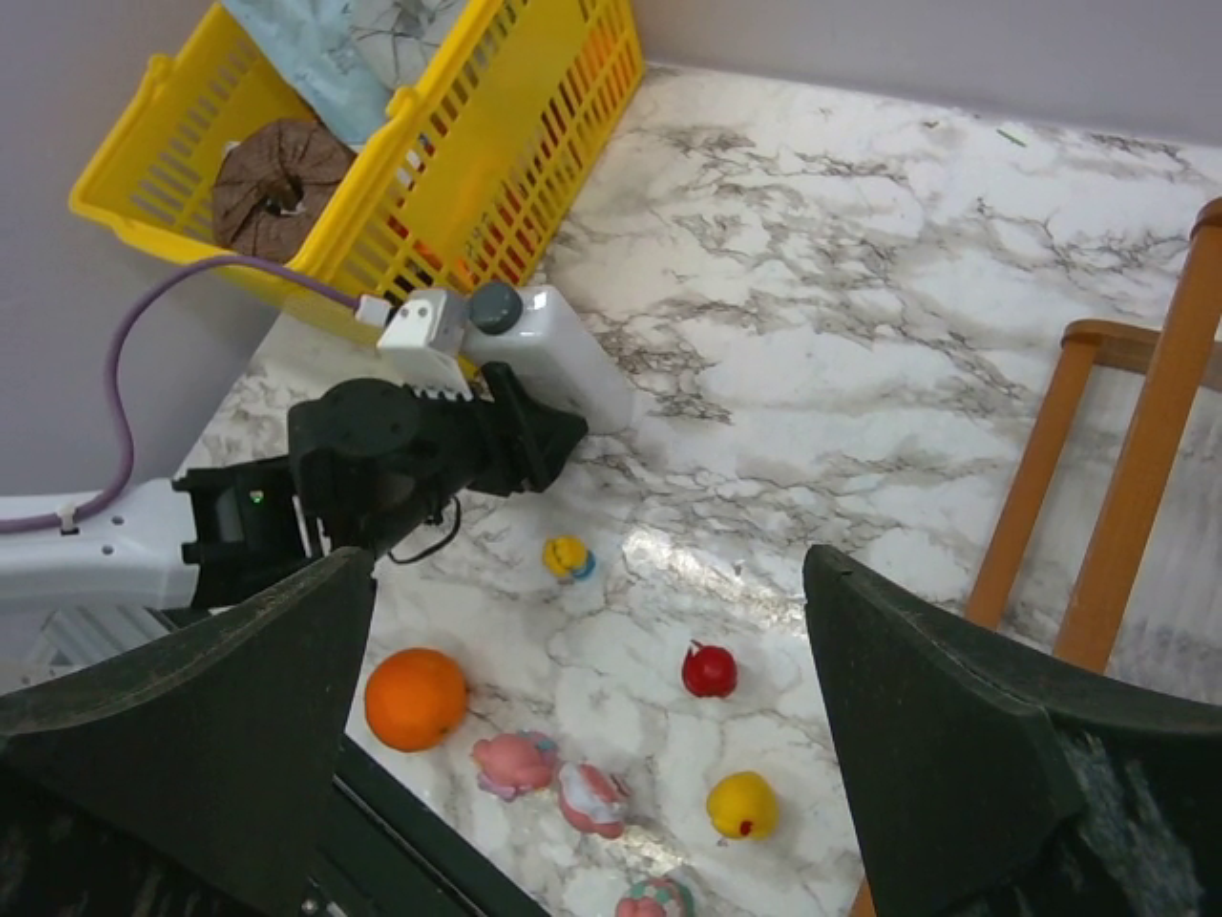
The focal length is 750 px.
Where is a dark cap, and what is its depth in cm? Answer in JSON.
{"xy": [493, 304], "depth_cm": 50.1}
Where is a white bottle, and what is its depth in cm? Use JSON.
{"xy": [527, 329], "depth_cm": 50.5}
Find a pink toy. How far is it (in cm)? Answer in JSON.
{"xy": [516, 763], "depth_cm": 51.2}
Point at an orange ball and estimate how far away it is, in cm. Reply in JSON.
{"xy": [417, 688], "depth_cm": 54.3}
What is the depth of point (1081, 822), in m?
0.060
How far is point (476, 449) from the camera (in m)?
0.524
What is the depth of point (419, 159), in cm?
54.7
